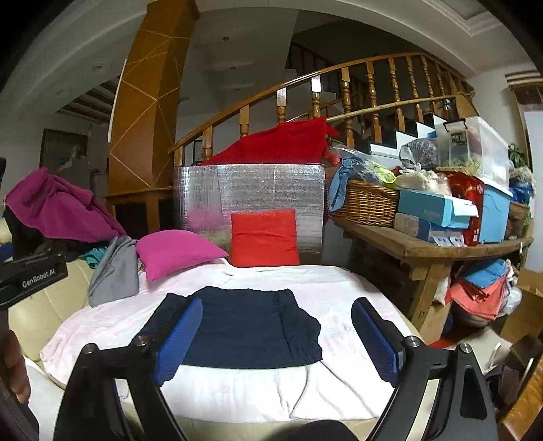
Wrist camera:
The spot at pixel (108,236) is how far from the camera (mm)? Estimated at 771 mm.
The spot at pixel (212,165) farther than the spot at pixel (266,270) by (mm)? Something like 190 mm.
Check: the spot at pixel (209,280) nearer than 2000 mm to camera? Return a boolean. true
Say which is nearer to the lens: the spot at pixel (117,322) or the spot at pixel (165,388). The spot at pixel (165,388) is the nearer one.
